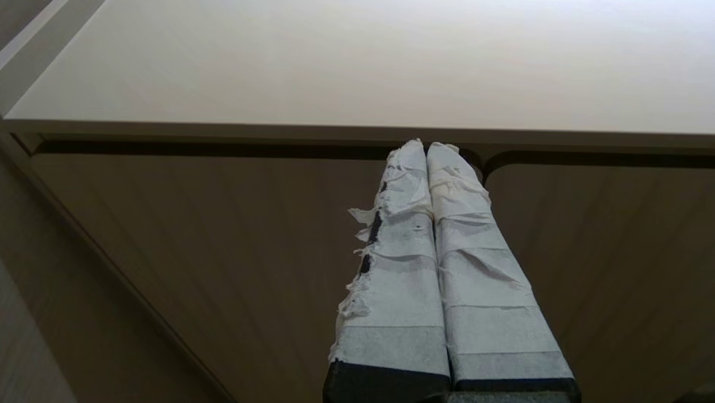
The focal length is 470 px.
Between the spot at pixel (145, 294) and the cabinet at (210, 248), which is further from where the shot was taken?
spot at pixel (145, 294)
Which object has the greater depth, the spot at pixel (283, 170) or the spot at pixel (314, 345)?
spot at pixel (314, 345)
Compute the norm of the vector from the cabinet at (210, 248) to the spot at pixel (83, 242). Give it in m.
0.172
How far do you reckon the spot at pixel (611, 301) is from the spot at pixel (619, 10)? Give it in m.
0.332
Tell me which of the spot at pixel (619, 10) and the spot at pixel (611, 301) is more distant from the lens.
spot at pixel (611, 301)
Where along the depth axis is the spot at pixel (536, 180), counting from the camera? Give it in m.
0.411
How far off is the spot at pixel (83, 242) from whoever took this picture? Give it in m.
0.594
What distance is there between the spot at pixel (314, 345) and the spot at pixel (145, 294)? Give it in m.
0.250
